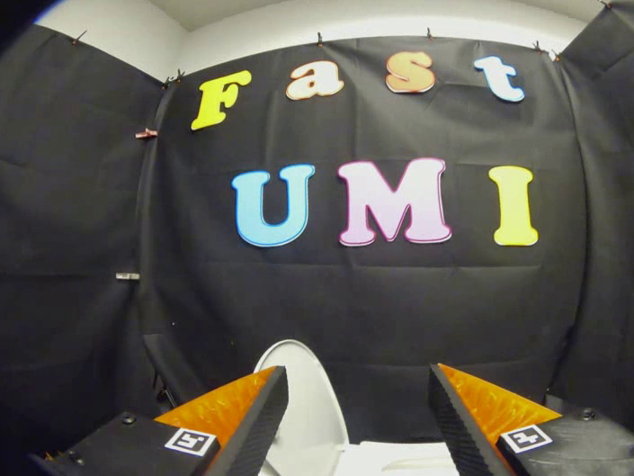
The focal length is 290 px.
Looking at this photo, is point <201, 117> farther from the camera than point <367, 149>? Reply YES or NO. -> YES
Estimate depth: point <162, 253>. Use millimetres. No need to be exact. -> Close to 1094 mm.
At what distance from the camera does point <505, 345> appear? Use millimetres. No need to be exact. -> I'd say 755 mm.
Need depth of point <544, 389> from the camera. Use millimetres. No need to be exact. -> I'd say 716 mm.
Straight-line distance, point <367, 149> to point <162, 253>? Use millimetres. No need to be exact. -> Around 912 mm, point to point.
What is the distance between the camera and point <250, 367>? Use millimetres. No need to be exact. -> 958 mm.
What's the distance from my viewpoint to point <562, 89>? Use millimetres. No need to be exact. -> It's roughly 796 mm from the lens.
